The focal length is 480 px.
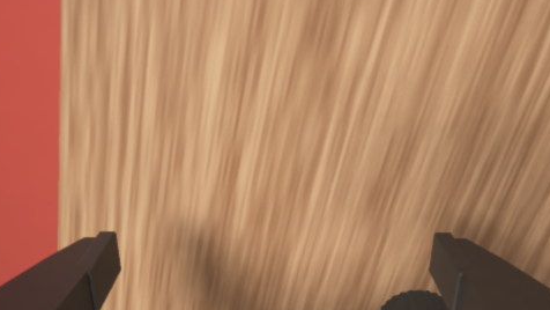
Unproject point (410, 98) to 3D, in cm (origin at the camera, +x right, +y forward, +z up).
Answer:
(4.7, 16.5, 1.9)

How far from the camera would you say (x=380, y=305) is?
19.8cm

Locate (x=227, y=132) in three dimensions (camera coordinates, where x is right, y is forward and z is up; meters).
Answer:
(-0.017, 0.173, 0.008)

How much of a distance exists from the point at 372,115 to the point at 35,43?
0.823m

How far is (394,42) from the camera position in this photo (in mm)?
158

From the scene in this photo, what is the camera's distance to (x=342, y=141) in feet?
0.565

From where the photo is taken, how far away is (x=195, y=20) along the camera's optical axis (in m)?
0.159

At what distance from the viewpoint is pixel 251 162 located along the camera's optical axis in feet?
0.582

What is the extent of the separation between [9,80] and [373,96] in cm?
87.0

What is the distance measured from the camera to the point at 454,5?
0.501 ft

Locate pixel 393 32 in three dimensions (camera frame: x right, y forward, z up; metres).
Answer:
(0.038, 0.157, 0.039)

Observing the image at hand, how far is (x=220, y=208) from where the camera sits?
18.5 cm

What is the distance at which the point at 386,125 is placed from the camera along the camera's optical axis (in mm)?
169

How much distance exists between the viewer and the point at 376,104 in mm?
166
